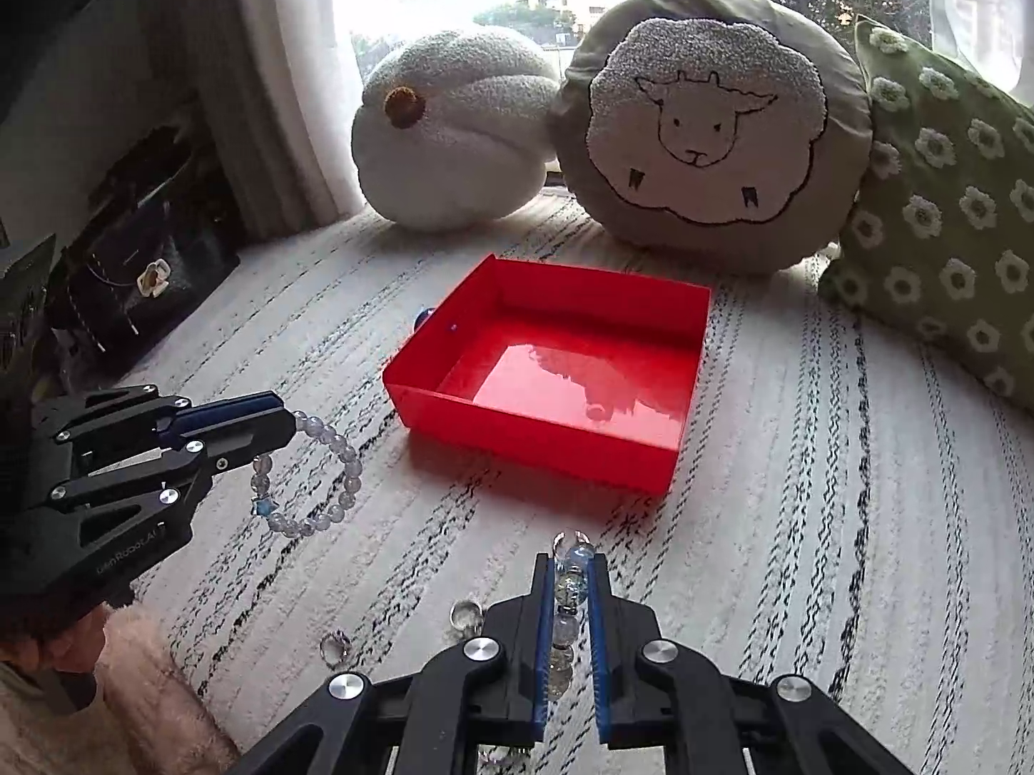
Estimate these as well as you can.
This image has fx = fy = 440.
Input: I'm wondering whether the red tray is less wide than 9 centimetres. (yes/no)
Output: No.
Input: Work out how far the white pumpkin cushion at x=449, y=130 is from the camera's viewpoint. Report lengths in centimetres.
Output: ~41.0 centimetres.
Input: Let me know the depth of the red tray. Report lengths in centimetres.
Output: ~35.4 centimetres.
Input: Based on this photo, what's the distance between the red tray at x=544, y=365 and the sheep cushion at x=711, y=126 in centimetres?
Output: ~28.5 centimetres.
